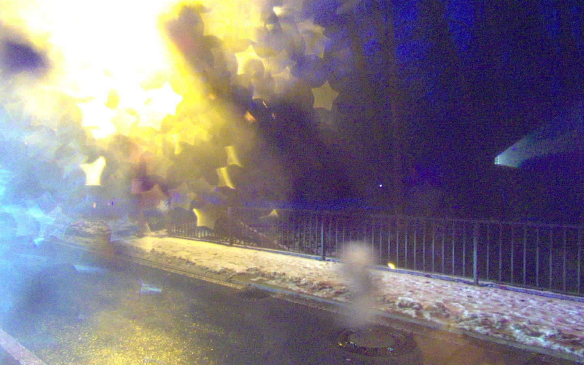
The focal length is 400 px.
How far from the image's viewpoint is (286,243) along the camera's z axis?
13.1 meters

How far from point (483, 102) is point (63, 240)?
2045 cm

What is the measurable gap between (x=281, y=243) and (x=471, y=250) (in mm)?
9791

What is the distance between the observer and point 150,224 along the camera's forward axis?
1574 centimetres

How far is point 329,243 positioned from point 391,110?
21.0ft

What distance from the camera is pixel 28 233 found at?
12.7 m

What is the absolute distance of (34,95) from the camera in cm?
7407

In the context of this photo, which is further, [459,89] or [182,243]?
[459,89]

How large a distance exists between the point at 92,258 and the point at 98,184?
126 ft

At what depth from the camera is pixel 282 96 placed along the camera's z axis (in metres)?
19.7

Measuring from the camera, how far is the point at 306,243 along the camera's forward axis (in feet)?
45.2

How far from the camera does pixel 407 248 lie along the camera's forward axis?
1416 cm

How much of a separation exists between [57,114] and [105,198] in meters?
38.7

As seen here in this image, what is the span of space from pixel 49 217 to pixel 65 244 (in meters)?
7.65

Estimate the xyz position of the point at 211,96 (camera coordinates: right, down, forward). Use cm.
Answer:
(-309, -323, 1524)

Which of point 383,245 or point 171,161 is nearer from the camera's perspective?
point 383,245

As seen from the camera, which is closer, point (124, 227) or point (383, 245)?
point (124, 227)

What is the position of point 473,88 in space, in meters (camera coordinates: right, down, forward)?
(9.94, -5.02, 21.70)

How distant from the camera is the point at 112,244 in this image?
386 inches

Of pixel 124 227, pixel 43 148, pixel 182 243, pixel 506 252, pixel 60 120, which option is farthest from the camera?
pixel 60 120

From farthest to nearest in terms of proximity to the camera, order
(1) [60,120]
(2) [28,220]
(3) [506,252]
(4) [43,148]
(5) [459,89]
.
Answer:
1. (1) [60,120]
2. (4) [43,148]
3. (5) [459,89]
4. (3) [506,252]
5. (2) [28,220]

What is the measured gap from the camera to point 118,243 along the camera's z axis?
33.6ft

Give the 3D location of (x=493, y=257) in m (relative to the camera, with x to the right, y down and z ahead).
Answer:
(9.01, 3.26, 17.91)
